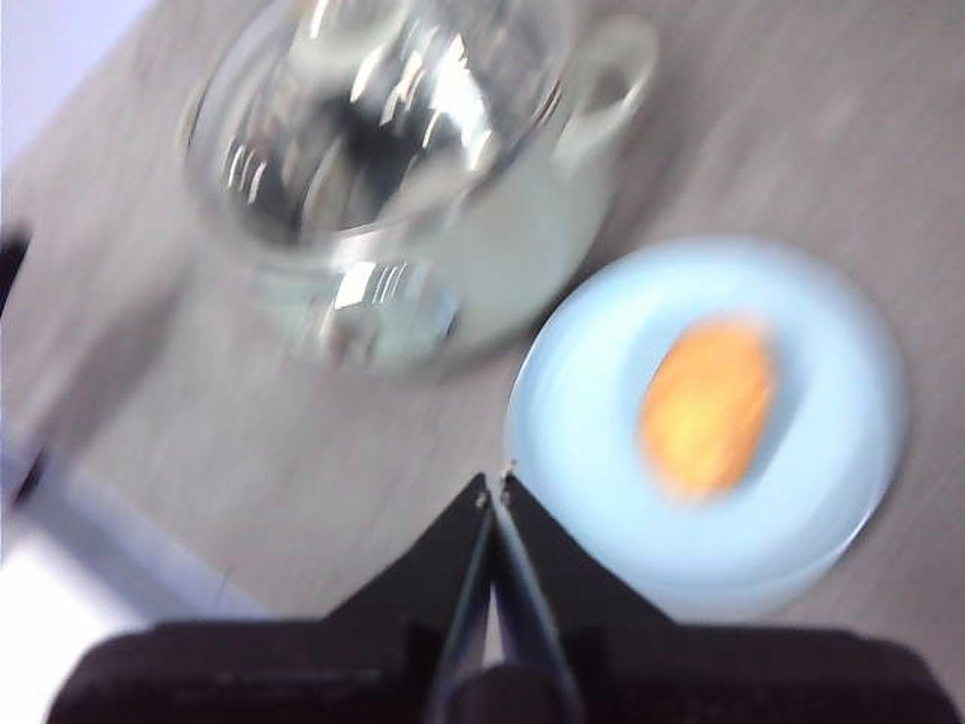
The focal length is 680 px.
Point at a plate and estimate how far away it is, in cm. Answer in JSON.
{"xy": [573, 379], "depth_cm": 41.8}
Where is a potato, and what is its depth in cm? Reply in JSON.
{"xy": [709, 398], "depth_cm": 33.1}
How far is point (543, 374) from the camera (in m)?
0.42
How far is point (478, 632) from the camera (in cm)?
10.9
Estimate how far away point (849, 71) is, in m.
0.47
